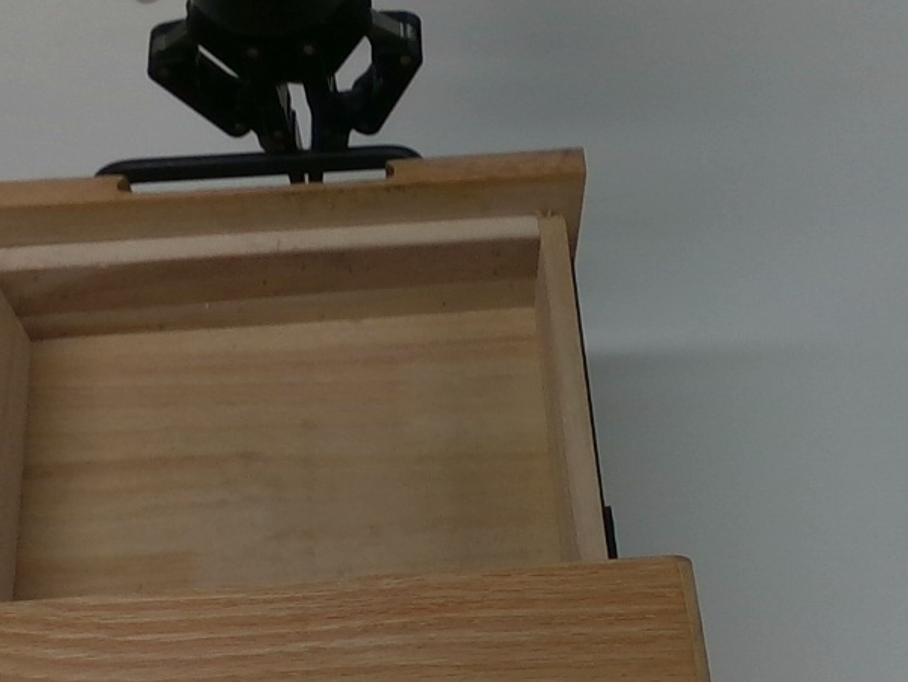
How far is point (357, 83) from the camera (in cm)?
66.4
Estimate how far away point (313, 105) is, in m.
0.643
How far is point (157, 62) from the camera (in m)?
0.622
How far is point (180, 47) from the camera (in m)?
0.624
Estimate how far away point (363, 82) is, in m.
0.665
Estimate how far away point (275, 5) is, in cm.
56.4
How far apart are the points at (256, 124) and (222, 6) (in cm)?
10.3
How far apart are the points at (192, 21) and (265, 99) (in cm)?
5.0
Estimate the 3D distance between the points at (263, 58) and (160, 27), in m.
0.057
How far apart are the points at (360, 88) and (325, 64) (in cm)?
3.9
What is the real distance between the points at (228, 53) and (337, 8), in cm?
6.6
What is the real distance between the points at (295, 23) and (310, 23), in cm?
0.7
